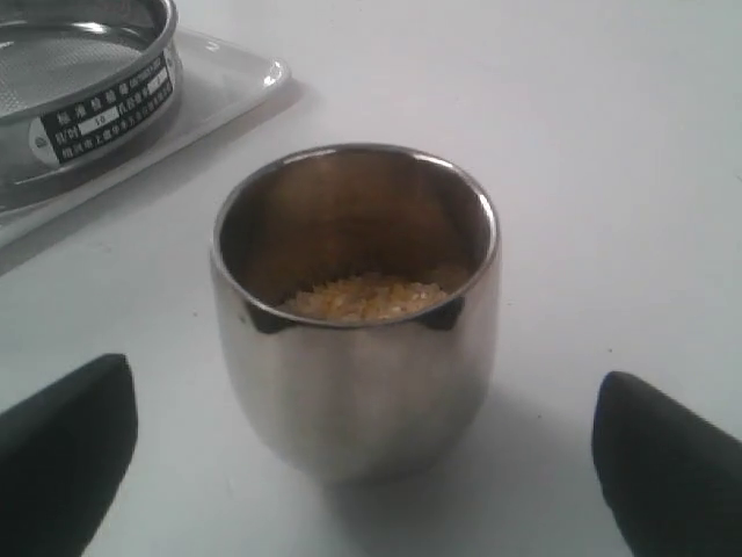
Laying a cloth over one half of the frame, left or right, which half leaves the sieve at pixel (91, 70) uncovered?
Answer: right
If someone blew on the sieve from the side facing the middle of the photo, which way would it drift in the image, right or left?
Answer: left
